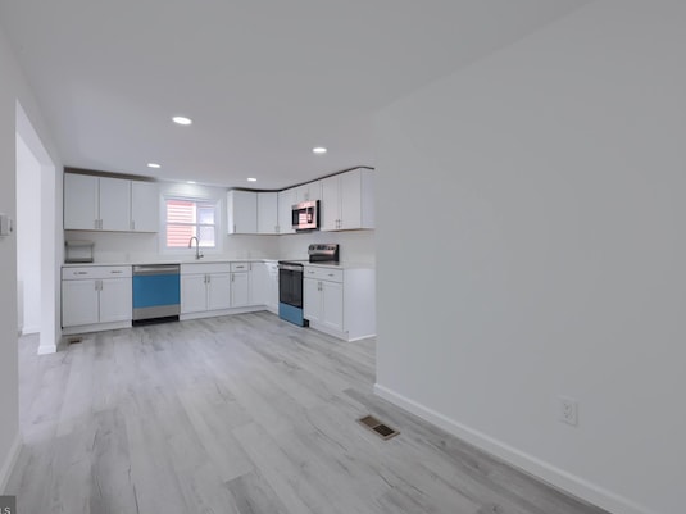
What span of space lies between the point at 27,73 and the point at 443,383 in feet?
11.1

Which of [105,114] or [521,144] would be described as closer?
[521,144]

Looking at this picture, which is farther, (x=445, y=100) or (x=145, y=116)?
(x=145, y=116)

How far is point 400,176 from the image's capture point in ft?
8.10

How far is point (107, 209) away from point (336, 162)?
3.52m

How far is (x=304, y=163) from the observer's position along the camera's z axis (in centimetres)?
425

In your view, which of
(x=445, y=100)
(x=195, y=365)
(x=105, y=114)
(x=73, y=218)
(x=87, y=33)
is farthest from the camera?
(x=73, y=218)

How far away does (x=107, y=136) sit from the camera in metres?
3.23

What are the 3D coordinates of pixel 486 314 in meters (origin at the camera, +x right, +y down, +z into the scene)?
(0.85, 0.34, 1.95)

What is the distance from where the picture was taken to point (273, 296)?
5.72 m

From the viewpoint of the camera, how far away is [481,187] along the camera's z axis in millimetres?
1974

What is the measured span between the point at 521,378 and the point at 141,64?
2.89 metres

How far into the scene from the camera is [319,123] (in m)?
2.92

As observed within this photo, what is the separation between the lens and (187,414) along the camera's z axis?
2.34 m

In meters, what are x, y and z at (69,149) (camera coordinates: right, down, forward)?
(-3.13, -1.23, 3.68)

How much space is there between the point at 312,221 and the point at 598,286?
4.05m

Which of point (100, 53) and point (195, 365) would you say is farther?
point (195, 365)

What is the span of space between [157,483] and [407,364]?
166 cm

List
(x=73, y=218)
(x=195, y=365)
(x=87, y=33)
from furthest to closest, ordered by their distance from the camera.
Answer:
(x=73, y=218) > (x=195, y=365) > (x=87, y=33)

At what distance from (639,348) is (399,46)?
1888 millimetres

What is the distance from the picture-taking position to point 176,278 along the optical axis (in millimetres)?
5094

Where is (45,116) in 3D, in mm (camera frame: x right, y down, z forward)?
(-2543, -1205, 2734)

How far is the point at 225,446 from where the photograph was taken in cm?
197
